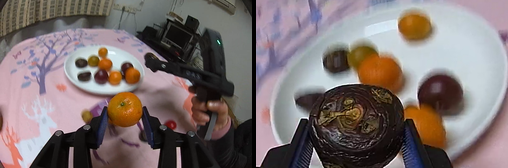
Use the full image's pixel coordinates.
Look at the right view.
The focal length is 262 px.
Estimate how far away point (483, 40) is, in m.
0.257
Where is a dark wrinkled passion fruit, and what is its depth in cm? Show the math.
Pixel: (356, 130)
Edges: (312, 139), (404, 123)
Apparent size = sqrt((404 - 312)^2 + (139 - 123)^2) = 93 px
True size: about 4.1 cm
Distance from the camera = focal length * true size / apparent size = 262 * 4.1 / 93 = 11.6 cm
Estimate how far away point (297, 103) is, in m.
0.279
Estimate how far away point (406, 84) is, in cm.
27.8
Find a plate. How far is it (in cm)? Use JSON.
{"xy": [487, 43], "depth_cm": 24.9}
